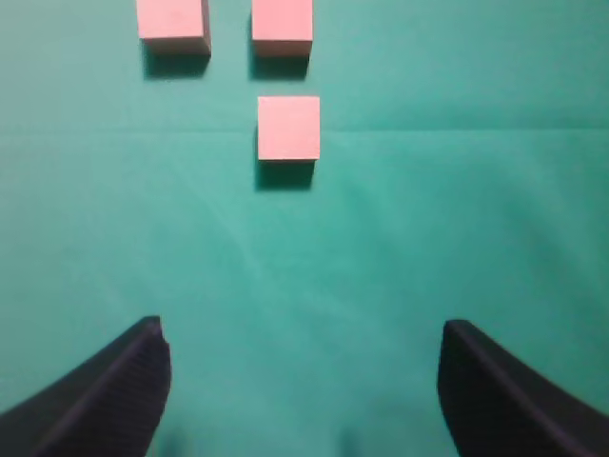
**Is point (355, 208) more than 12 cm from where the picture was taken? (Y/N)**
Y.

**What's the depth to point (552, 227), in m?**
Point (552, 227) sits about 0.268 m away.

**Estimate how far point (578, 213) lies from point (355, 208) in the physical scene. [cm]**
Close to 12.8 cm.

